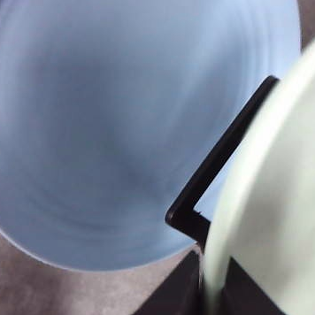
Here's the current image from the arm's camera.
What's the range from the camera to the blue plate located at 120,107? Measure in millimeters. 225 millimeters.
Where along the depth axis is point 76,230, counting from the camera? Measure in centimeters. 22.1 centimeters.
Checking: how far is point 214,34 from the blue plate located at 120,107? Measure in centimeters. 7.1 centimeters.
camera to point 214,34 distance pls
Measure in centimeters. 23.5 centimeters.
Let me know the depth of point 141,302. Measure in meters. 0.294 meters.
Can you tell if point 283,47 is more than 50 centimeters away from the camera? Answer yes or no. No.
